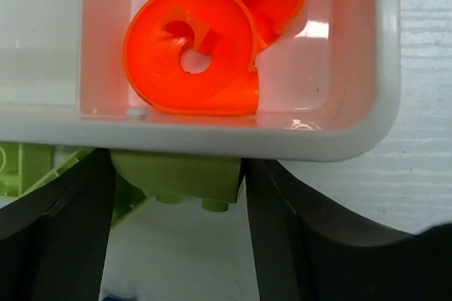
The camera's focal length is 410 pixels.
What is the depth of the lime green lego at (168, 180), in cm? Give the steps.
Physical size ≈ 3.5 cm
Opposite edges: (124, 178), (238, 185)
Apparent size = √((238 - 124)² + (185 - 178)²) = 114 px
Distance = focal length × physical size / apparent size = 410 × 3.5 / 114 = 12.6 cm
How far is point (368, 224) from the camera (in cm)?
7.6
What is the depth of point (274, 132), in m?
0.096
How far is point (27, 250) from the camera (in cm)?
6.8
